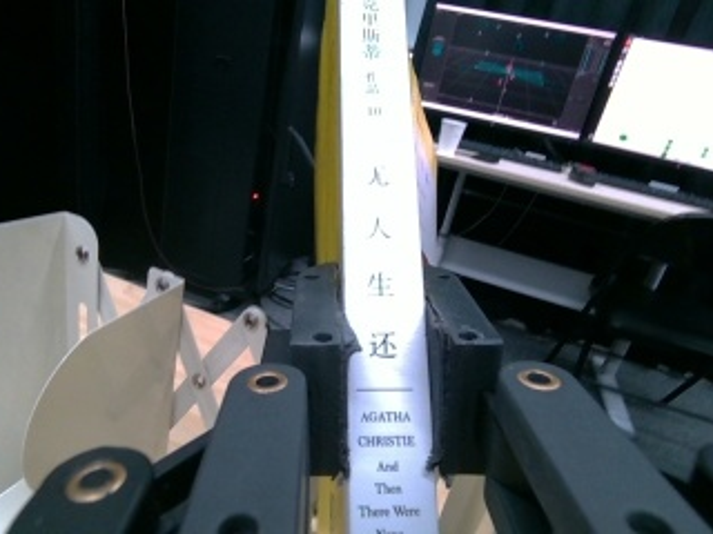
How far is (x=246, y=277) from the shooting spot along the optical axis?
173.2cm

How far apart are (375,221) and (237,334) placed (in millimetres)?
194

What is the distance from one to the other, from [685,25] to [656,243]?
2.627ft

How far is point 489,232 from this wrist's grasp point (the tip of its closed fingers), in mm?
1904

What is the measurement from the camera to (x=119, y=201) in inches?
60.35

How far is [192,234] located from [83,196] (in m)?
0.38

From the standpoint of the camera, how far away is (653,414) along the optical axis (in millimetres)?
1698

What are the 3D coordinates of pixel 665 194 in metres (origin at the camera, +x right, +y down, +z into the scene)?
(0.975, -0.229, 1.578)

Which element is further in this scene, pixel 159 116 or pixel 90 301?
pixel 159 116

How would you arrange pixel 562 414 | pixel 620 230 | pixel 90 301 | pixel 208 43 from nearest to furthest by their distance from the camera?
pixel 562 414 < pixel 90 301 < pixel 208 43 < pixel 620 230

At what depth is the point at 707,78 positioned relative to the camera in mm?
1555

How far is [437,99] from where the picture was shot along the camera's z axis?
181.9 cm

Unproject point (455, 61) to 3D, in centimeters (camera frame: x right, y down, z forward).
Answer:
(35.5, -74.5, 176.5)

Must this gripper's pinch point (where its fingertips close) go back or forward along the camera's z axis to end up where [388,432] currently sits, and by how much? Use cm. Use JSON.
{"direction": "back", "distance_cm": 3.1}

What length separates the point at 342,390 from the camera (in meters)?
0.08

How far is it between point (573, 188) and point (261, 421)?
1.53 metres

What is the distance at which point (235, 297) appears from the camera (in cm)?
174.2

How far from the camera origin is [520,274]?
6.337 feet

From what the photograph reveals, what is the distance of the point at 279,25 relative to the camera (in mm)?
1458

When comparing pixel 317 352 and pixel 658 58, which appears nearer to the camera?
pixel 317 352

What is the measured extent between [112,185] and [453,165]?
1.08 metres

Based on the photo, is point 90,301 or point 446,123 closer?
point 90,301

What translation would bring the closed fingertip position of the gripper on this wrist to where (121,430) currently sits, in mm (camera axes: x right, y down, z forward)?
(-130, 82, 141)

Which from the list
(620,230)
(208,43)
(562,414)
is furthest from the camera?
(620,230)

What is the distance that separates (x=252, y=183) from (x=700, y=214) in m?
1.27

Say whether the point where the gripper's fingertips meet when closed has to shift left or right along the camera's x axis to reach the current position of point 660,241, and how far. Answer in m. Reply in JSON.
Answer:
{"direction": "right", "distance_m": 0.846}

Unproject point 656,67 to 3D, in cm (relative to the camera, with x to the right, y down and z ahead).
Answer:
(95.2, -63.6, 158.3)
